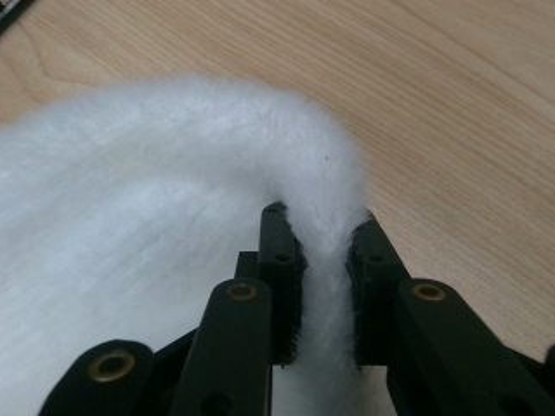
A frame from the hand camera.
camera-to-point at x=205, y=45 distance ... 5.9 in
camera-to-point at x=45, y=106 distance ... 5.8 in
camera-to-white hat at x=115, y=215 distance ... 4.4 in
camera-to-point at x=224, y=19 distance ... 6.0 in
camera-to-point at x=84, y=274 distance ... 4.2 in
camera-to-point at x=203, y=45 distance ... 5.9 in
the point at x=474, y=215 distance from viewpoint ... 5.0 in
